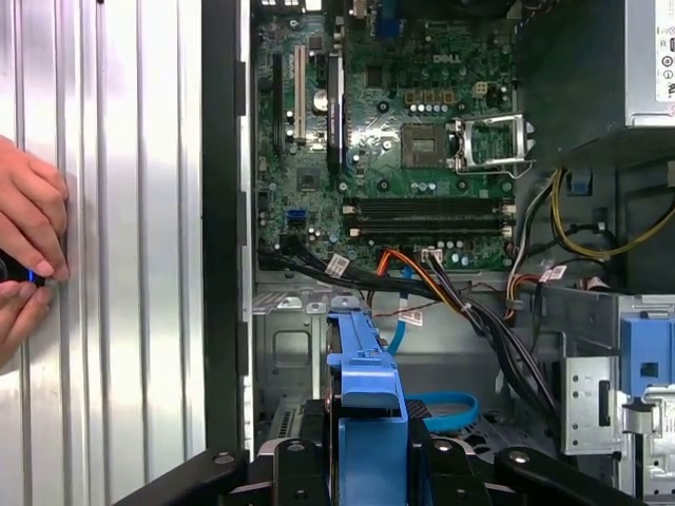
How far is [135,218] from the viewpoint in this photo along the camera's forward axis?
0.412 meters

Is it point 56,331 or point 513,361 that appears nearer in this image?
point 513,361

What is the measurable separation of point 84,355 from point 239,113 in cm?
31.4

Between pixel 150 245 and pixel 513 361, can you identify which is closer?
pixel 513 361

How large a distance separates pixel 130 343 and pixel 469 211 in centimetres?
35.4

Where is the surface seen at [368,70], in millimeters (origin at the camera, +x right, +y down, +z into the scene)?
(32, -178, 395)

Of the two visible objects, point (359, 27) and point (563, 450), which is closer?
point (563, 450)

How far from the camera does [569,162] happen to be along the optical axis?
35.8 cm

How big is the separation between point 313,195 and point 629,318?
26.3 cm

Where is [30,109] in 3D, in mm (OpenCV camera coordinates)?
(-302, -147, 410)

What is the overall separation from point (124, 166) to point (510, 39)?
0.395m

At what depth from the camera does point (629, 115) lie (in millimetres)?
258

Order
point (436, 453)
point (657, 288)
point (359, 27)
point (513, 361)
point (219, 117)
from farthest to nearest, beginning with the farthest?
point (359, 27), point (657, 288), point (513, 361), point (219, 117), point (436, 453)

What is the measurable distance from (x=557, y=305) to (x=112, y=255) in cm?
40.4

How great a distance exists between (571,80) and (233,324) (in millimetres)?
305

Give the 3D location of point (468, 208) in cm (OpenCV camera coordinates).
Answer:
(12.5, -4.6, 39.2)

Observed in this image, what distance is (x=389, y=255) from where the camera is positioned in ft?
1.199

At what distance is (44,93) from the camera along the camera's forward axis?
410 millimetres

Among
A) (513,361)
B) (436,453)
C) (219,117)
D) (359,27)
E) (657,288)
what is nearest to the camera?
(436,453)

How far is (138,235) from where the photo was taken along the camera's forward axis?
1.353 feet

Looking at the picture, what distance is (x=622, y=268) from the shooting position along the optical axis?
0.393 m

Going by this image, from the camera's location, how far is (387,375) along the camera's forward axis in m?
0.131

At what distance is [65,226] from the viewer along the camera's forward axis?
405 millimetres
